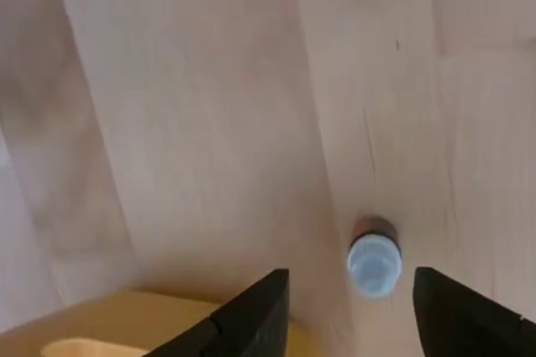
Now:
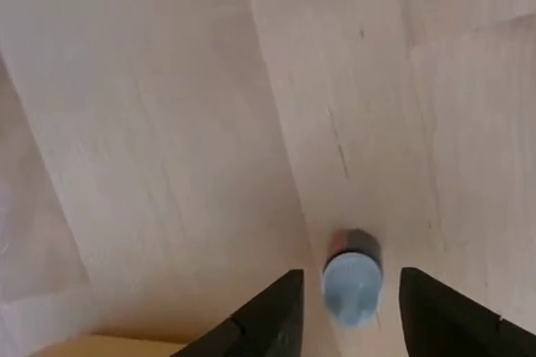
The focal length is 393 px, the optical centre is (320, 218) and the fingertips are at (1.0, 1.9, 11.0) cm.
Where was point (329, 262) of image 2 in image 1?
[355, 241]
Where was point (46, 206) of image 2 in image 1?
[101, 179]
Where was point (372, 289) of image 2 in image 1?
[392, 266]
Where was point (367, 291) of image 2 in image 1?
[388, 268]
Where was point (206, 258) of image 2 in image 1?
[239, 233]
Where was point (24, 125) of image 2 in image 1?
[89, 105]
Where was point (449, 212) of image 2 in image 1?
[463, 207]
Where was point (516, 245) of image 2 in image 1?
[521, 241]
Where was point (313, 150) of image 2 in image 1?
[346, 144]
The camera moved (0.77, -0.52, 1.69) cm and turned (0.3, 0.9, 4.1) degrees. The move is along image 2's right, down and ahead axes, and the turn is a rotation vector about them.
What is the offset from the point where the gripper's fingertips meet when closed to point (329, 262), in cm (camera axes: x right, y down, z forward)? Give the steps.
Same point in image 1: (355, 241)
Lens distortion: small
Without the rotation = (355, 241) rotated by (-0.3, -0.9, -4.1) degrees = (350, 241)
Shift in x = 350 − 329 = 21 px
Pixels from centre = 350 − 320 = 30 px
Depth = (focal length × move right − pixels from centre × move ahead) ÷ shift = (393 × 0.77 − 30 × 1.69) ÷ 21 = (302.61 − 50.7) ÷ 21 = 251.91 ÷ 21 = 12.0 cm
Right of the camera = (x − centre x) × depth ÷ focal length = (329 − 320) × 12.0 ÷ 393 = 0.3 cm
Down from the camera = (y − centre y) × depth ÷ focal length = (262 − 218) × 12.0 ÷ 393 = 1.3 cm
From the fingertips = (right, down, depth) − fingertips = (0.3, 1.3, 12.0) − (1.0, 1.9, 11.0) = (-0.7, -0.6, 1.0) cm
Is that point where the fingertips would close? maybe
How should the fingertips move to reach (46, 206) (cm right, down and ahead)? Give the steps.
Same point in image 1: (101, 179)
Lens distortion: small
Without the rotation = (101, 179) rotated by (-0.3, -0.9, -4.1) degrees = (91, 197)
Shift in x = 91 − 46 = 45 px
Pixels from centre = 91 − 320 = -229 px
Depth = (focal length × move right − pixels from centre × move ahead) ÷ shift = (393 × 0.77 − (-229) × 1.69) ÷ 45 = (302.61 − (-387.01)) ÷ 45 = 689.62 ÷ 45 = 15.3 cm
Right of the camera = (x − centre x) × depth ÷ focal length = (46 − 320) × 15.3 ÷ 393 = -10.7 cm
Down from the camera = (y − centre y) × depth ÷ focal length = (206 − 218) × 15.3 ÷ 393 = -0.5 cm
From the fingertips = (right, down, depth) − fingertips = (-10.7, -0.5, 15.3) − (1.0, 1.9, 11.0) = (-11.7, -2.4, 4.3) cm
Is that point where the fingertips would close? no
